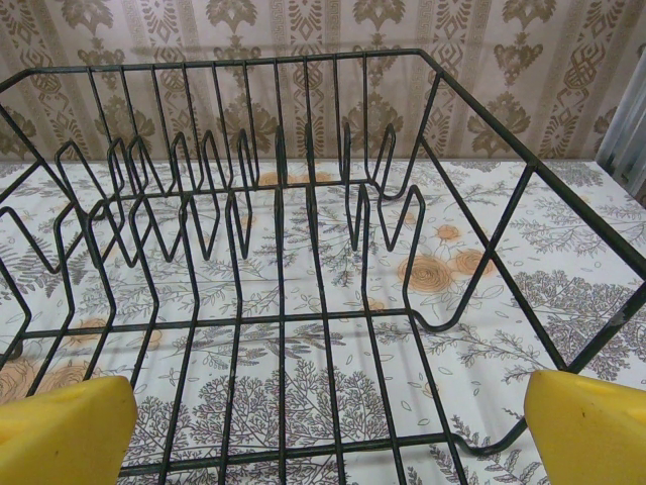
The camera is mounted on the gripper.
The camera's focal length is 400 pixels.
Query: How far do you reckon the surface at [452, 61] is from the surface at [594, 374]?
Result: 316 mm
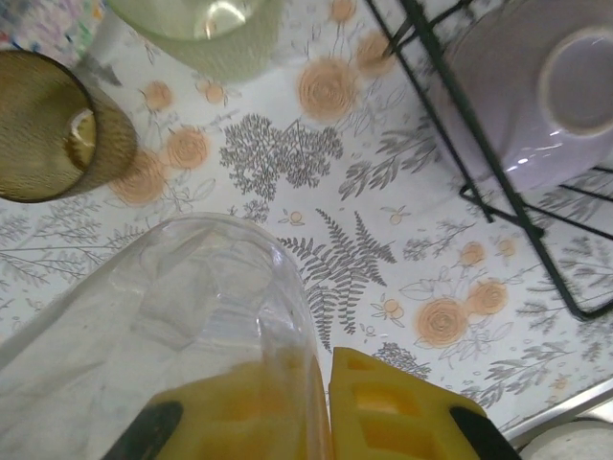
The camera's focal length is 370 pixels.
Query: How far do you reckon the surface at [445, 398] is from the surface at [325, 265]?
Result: 214 mm
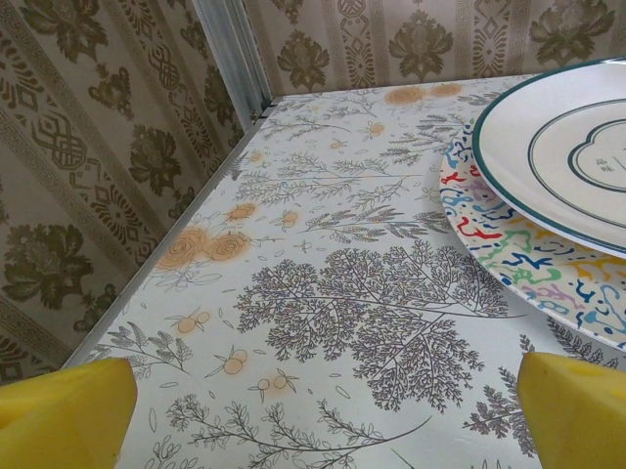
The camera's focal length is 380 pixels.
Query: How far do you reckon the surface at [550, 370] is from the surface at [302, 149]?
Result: 308 mm
